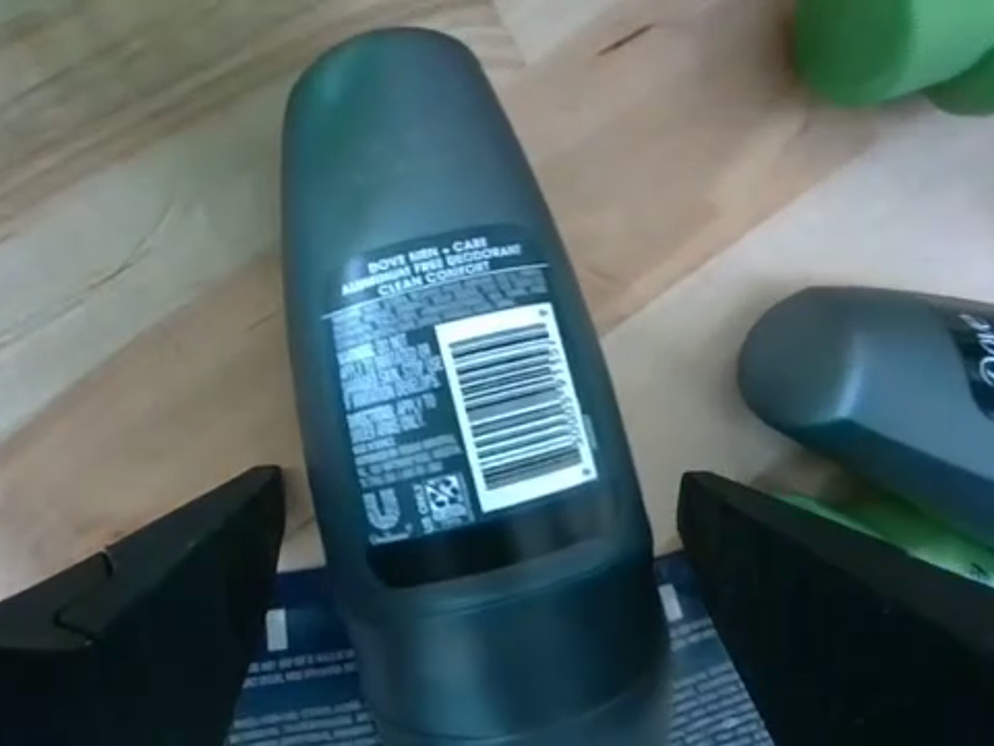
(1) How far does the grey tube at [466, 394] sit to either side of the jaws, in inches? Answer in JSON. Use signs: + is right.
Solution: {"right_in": -0.2}
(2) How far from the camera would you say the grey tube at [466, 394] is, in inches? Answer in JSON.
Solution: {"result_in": 3.0}
